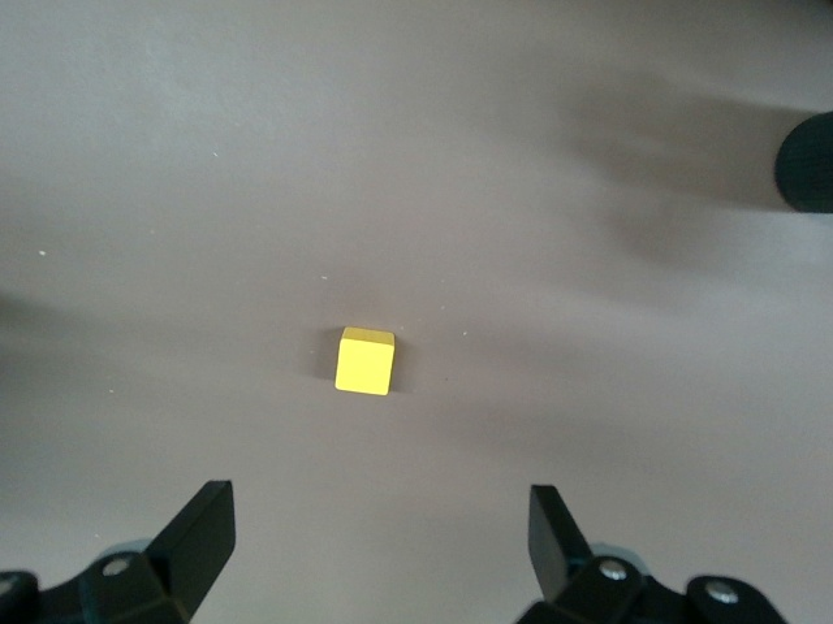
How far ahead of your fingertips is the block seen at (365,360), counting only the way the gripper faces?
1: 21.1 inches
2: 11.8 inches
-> 2: 11.8 inches
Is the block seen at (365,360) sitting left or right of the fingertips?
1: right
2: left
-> 2: left
